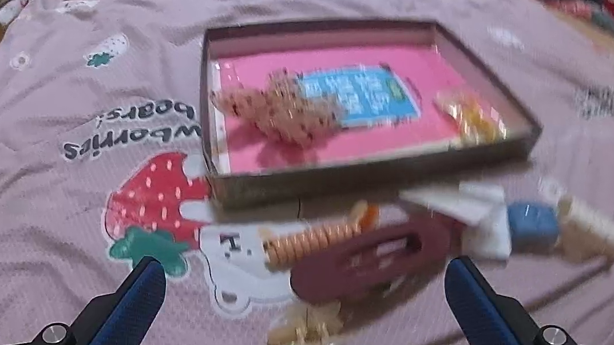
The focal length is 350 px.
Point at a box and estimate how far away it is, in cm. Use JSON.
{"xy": [234, 50], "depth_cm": 39.2}
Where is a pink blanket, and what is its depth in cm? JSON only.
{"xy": [12, 218], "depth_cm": 22.1}
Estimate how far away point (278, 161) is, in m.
0.286
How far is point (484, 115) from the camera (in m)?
0.315
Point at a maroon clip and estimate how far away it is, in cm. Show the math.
Position in the image: (346, 270)
Edges: (360, 234), (381, 286)
Size in pixels = sqrt((381 - 360)**2 + (286 - 234)**2) = 56 px
Real size ~ 3.2 cm
Distance = focal length * real size / size in pixels = 350 * 3.2 / 56 = 20.0 cm
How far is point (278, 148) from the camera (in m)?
0.294
